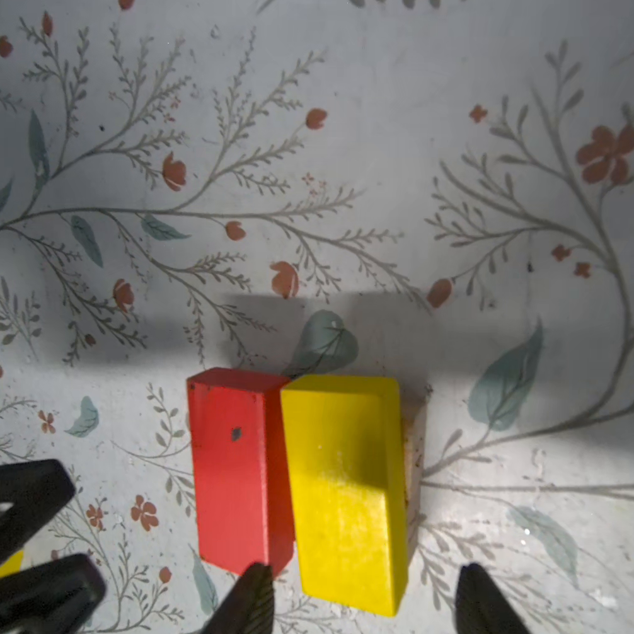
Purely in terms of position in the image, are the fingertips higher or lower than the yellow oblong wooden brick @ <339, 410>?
lower
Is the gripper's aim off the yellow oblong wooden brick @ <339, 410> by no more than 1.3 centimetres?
nope
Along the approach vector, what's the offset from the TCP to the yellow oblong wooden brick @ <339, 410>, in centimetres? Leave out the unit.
3.0
